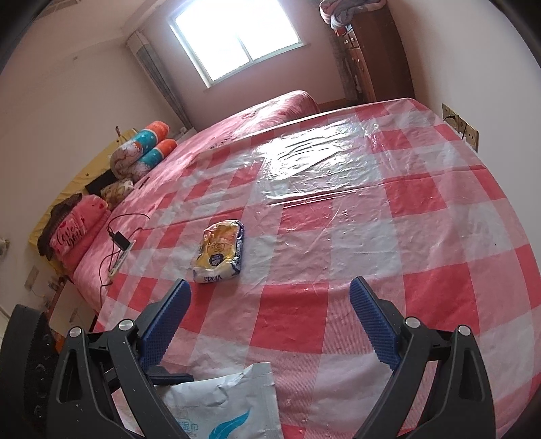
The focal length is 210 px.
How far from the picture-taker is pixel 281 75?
2050mm

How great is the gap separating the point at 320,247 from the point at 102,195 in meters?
2.143

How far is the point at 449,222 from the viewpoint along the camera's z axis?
0.129 metres

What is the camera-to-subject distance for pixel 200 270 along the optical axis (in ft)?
0.674

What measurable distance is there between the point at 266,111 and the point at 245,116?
0.887 feet

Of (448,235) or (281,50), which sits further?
(281,50)

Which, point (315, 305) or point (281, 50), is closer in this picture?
point (315, 305)

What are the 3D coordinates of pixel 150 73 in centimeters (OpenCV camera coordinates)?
(-176.6, -219.0, 204.6)

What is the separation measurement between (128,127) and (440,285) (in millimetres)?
3092

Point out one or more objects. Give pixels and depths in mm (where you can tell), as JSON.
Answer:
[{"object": "checked tablecloth", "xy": [405, 236], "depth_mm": 145}, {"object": "wooden cabinet", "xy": [368, 57], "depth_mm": 912}, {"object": "bed", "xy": [264, 111]}]

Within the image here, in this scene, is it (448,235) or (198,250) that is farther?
(198,250)

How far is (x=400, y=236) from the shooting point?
0.147 meters

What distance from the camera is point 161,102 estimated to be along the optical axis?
2448mm

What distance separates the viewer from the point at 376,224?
0.547 feet

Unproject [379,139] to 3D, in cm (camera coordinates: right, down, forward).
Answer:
(15.0, -11.7, 24.6)

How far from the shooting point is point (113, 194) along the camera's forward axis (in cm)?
147.4

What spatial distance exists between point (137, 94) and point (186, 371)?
3353 millimetres

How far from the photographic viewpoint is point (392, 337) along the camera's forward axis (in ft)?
0.203
